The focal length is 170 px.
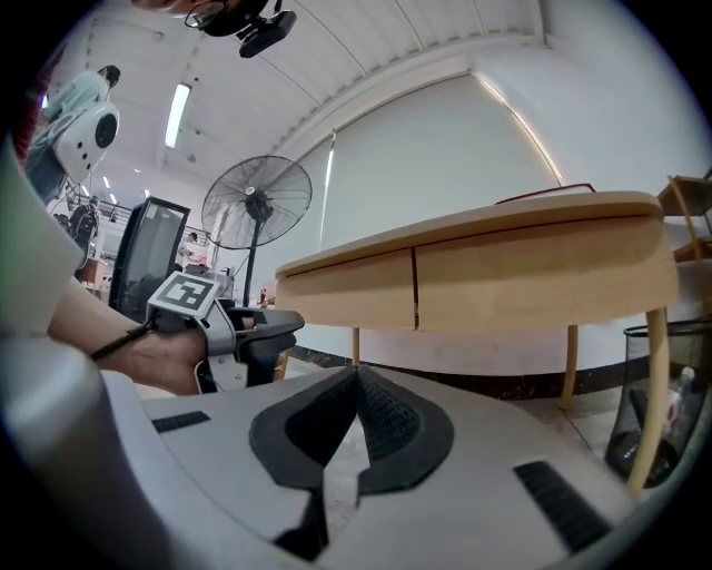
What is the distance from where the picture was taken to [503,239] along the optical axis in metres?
0.163

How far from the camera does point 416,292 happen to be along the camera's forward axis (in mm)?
225

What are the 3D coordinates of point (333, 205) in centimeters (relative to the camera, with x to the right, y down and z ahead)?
(-22.1, -70.5, 146.7)

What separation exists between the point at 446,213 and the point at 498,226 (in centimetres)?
86.0

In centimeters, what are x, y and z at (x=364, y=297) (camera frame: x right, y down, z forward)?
(1.2, 2.6, 27.4)

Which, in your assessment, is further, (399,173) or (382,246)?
(399,173)

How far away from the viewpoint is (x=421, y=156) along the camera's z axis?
1.018m

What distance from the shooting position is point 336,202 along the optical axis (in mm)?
1449

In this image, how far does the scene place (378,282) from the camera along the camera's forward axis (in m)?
0.261

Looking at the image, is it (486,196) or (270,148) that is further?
(270,148)

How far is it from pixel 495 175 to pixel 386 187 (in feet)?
2.400

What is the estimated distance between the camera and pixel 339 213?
54.84 inches

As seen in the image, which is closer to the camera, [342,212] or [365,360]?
[365,360]

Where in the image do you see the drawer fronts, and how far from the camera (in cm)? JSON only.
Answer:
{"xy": [344, 287], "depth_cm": 30.4}

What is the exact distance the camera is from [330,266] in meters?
0.335

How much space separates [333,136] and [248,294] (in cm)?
219.9

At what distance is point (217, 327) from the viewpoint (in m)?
0.132

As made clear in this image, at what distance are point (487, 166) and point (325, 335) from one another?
143.8cm
